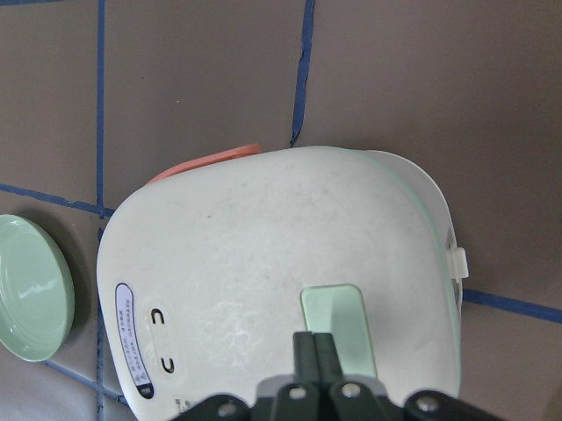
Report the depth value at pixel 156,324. About 206 mm.
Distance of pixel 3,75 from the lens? About 533 mm.
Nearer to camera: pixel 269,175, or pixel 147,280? Pixel 269,175.
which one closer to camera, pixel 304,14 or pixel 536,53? Pixel 536,53.
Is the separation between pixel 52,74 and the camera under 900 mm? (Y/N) Y.
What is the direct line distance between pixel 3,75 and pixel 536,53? About 602 mm.
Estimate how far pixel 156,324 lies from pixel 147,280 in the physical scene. About 23 mm.
